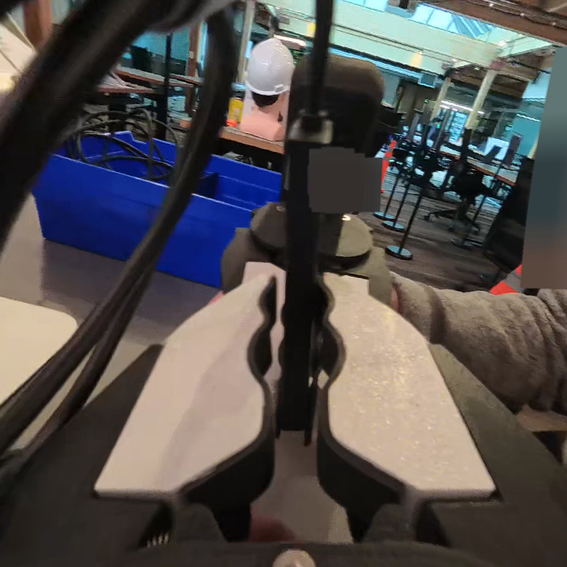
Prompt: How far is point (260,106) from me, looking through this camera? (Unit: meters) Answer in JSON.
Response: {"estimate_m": 1.825}

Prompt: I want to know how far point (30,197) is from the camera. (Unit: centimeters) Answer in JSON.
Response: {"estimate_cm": 55.0}

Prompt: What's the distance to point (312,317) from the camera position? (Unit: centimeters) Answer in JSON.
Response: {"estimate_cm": 11.9}

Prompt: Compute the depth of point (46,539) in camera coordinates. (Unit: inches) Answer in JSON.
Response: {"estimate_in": 2.1}

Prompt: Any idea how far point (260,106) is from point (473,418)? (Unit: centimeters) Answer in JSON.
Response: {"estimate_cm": 194.1}

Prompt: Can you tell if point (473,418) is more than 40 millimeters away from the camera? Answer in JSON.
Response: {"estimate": true}

